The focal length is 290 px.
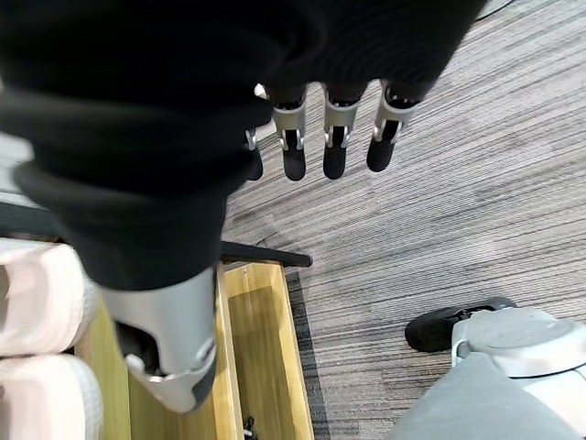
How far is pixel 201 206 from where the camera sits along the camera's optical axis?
0.167 feet

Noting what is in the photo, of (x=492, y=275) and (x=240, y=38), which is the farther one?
(x=492, y=275)

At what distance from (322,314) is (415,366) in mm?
193

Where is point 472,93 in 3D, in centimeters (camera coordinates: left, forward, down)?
(-36.2, 54.4, -26.5)

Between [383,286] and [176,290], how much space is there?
57.6cm

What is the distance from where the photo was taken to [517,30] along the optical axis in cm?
52.0

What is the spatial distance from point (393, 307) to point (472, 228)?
0.652ft

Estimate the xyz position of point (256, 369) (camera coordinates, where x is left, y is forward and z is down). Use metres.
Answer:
(0.043, 0.570, 0.265)

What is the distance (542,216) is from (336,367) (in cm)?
44.9

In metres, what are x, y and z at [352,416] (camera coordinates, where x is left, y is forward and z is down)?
(-0.144, 0.570, 0.355)

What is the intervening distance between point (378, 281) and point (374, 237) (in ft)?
0.292

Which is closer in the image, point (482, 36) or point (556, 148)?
point (556, 148)

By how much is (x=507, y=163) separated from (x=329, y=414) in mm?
575

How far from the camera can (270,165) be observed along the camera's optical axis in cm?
76.1

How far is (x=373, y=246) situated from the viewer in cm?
59.4

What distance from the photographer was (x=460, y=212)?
1.722 feet

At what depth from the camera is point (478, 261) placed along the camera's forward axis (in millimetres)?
501

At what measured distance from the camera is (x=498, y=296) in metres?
0.479

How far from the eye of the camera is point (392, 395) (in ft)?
1.770

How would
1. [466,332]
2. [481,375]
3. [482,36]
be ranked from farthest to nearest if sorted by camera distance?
1. [482,36]
2. [466,332]
3. [481,375]

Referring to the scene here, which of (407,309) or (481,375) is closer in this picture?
(481,375)

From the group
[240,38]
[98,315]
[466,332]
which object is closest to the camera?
[240,38]

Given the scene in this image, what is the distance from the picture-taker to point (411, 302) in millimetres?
544
